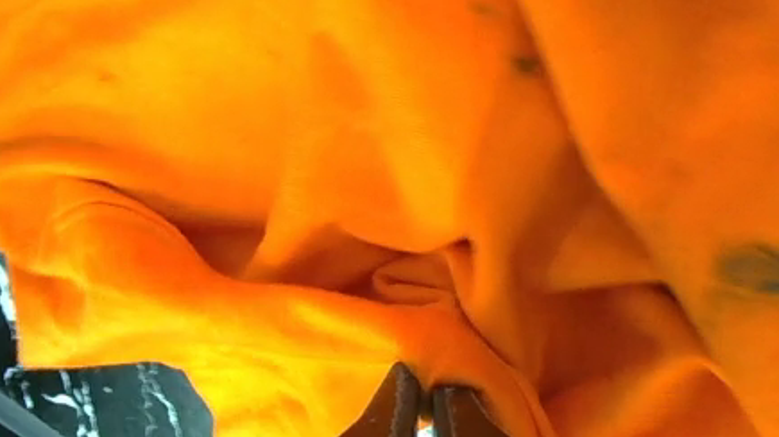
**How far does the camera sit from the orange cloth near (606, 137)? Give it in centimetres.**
11.8 cm

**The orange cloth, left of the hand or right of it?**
right

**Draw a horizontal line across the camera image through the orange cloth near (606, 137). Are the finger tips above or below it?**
below

